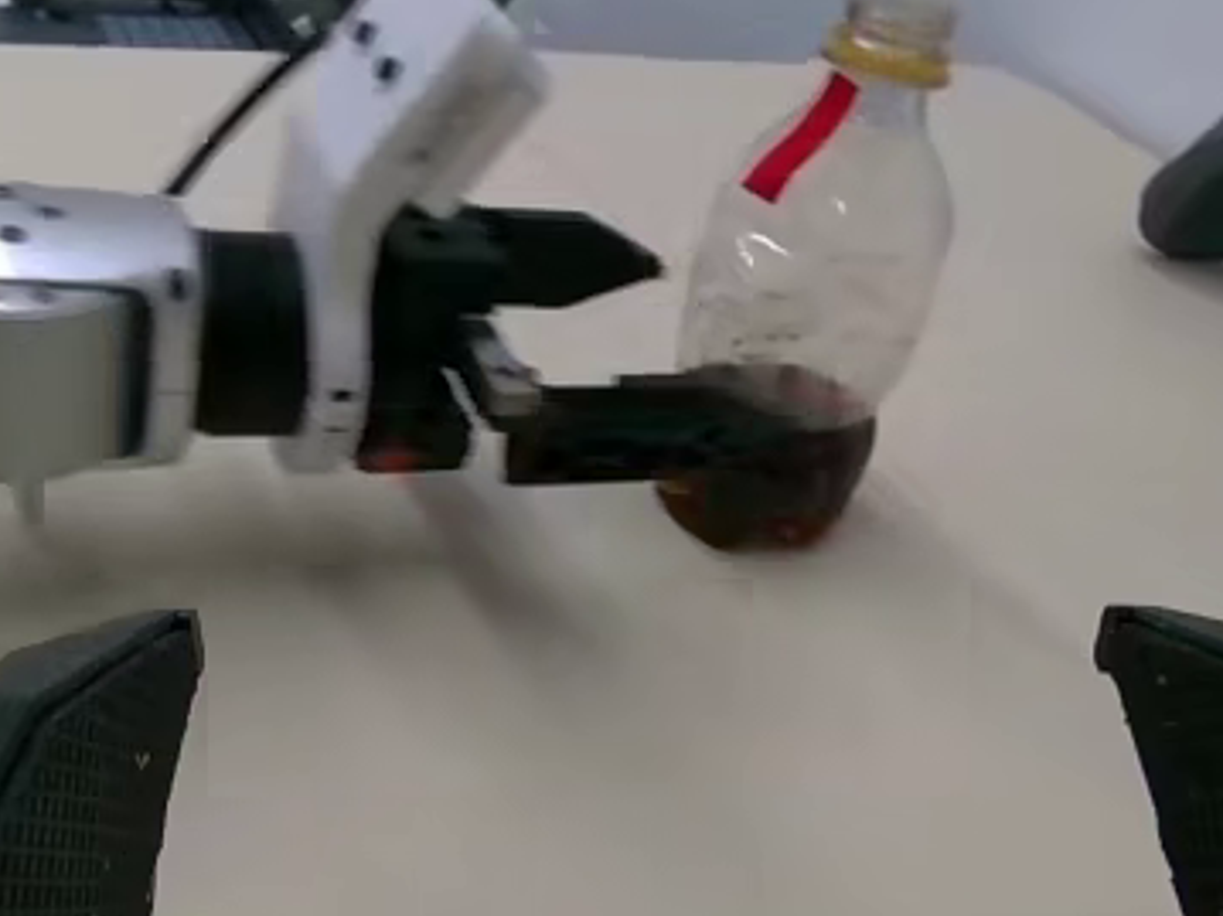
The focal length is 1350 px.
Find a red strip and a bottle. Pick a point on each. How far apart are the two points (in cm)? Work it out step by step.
Red strip: at (764, 182), depth ≈ 35.4 cm
Bottle: at (812, 287), depth ≈ 35.7 cm
Offset in the image plane ≈ 3.0 cm
Depth offset = 35.7 - 35.4 = 0.3 cm
Total distance = √(offset in the image plane² + depth offset²) = √(3.0² + 0.3²) = 3.0 cm
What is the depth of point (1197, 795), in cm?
9.0
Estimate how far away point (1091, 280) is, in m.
0.657
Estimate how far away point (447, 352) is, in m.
0.330
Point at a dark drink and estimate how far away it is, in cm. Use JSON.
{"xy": [781, 498], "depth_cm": 39.2}
